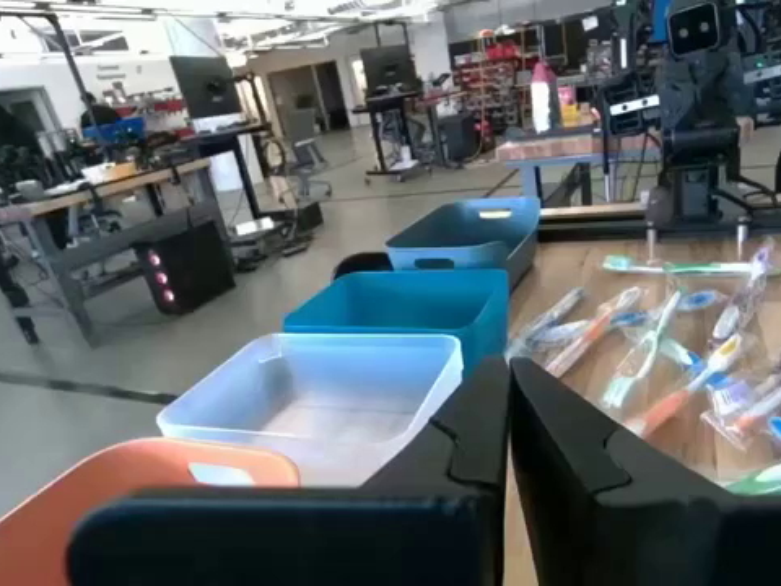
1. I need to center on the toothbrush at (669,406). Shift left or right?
From what I can see, right.
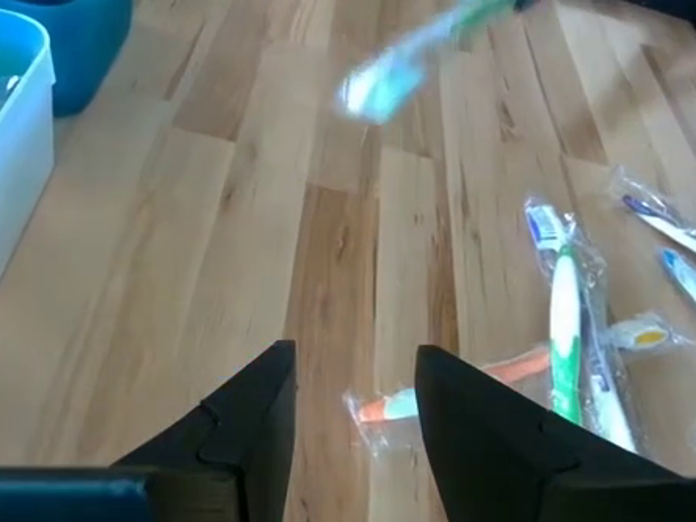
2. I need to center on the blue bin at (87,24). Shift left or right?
From what I can see, left.
